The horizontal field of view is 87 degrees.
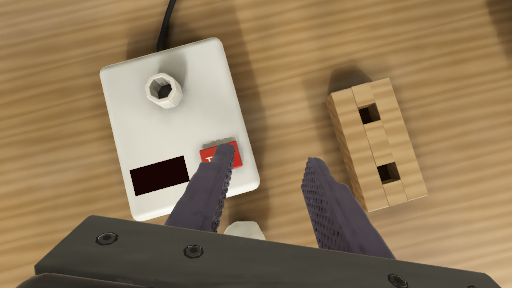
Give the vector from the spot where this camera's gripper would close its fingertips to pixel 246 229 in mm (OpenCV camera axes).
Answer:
(-17, 62, 63)

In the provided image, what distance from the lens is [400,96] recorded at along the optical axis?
29.2 cm

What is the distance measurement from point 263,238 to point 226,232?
0.035 meters

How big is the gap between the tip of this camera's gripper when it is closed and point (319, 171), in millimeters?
38

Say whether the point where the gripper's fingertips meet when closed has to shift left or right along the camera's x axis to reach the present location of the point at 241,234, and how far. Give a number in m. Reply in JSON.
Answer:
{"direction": "left", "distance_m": 0.022}

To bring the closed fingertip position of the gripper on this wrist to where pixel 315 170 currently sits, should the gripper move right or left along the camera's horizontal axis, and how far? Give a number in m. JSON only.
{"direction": "right", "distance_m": 0.026}

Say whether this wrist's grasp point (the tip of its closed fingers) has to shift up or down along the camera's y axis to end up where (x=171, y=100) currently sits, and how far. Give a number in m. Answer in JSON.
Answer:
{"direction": "up", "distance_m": 0.053}

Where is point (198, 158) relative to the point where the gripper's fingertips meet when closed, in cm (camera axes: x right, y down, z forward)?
(-6.0, -0.3, 5.8)

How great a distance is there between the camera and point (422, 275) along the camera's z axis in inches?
2.76

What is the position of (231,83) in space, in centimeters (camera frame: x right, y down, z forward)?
(-2.3, -5.6, 25.3)

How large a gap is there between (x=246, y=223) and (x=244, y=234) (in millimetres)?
12

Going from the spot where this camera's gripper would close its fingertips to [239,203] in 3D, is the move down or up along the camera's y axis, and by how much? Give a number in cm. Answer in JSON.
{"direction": "down", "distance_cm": 4.6}

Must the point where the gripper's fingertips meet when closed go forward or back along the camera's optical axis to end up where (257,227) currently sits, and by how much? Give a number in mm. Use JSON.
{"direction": "forward", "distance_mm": 67}

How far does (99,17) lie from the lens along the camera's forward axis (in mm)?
305

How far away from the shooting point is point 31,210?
285 millimetres

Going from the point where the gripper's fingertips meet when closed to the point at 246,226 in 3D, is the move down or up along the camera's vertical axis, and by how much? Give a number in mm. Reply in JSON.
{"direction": "down", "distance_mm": 60}

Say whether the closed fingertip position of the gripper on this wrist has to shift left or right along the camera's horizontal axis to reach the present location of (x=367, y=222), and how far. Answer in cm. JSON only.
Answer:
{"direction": "right", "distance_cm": 3.7}

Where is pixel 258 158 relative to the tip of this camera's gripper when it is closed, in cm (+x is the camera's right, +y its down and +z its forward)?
(-0.6, 0.0, 10.3)

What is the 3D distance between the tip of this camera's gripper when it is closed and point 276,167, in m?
0.103
